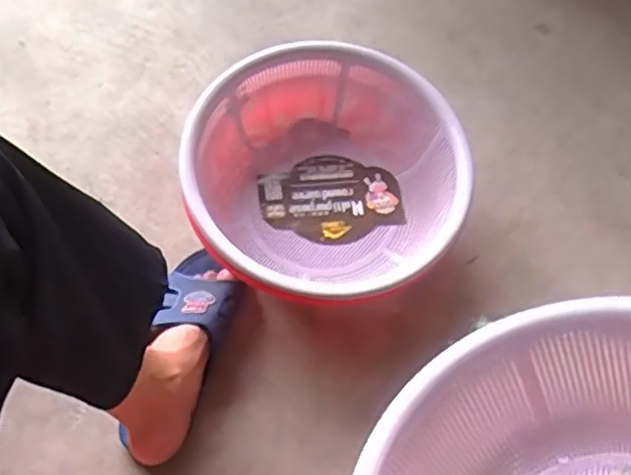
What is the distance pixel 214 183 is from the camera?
2.839 feet

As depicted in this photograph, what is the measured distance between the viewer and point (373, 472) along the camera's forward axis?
18.76 inches

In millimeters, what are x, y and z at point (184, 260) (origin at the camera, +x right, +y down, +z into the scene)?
(-169, 29, 850)

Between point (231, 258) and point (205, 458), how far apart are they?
0.229 m

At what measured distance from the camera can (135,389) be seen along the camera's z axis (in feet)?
2.128

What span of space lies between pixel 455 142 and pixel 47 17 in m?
0.692

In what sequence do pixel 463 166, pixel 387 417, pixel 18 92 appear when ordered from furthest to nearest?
pixel 18 92 → pixel 463 166 → pixel 387 417

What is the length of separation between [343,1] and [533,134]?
383 mm

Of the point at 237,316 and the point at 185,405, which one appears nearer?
the point at 185,405

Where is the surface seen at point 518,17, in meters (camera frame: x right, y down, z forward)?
(0.340, -0.367, 1.102)

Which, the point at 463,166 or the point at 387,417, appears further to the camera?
the point at 463,166

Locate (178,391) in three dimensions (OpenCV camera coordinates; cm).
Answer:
(-14.3, 16.1, 68.8)

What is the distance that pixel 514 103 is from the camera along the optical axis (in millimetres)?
1007

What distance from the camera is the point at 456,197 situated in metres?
0.778

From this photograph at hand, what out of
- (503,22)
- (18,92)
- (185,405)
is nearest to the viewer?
(185,405)

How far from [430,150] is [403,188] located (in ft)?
0.216

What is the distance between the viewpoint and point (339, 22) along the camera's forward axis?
1082mm

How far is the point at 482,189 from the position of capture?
93.6 cm

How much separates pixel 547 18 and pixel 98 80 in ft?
2.408

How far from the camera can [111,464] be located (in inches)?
29.28

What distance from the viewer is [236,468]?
748 mm

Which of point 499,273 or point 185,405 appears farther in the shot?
point 499,273

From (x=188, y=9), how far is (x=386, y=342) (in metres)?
0.642
